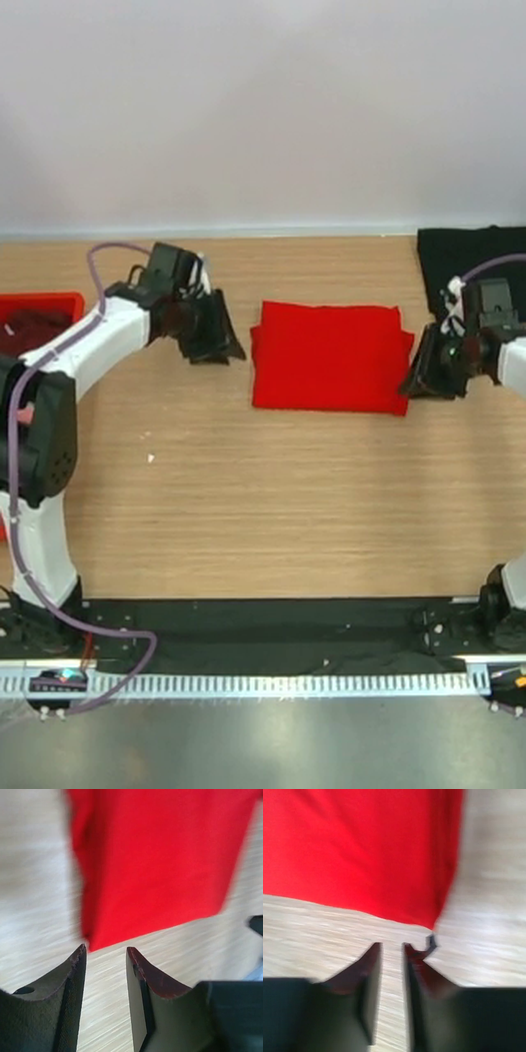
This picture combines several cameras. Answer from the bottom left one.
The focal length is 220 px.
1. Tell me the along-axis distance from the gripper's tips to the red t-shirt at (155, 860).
11.5 cm or so.
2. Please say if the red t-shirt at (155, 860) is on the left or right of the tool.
It's right for the red t-shirt at (155, 860).
